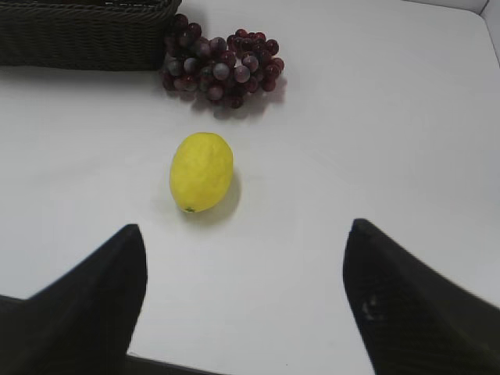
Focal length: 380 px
In the picture, is the yellow lemon further left or further right than the basket @ x=86, y=36?
(A) left
(B) right
(B) right
Looking at the gripper camera image, is the yellow lemon wider than 2 cm?
(A) No
(B) Yes
(B) Yes
To get to the basket @ x=86, y=36, does the yellow lemon need to travel up or down in the frame?
(A) down
(B) up
(B) up
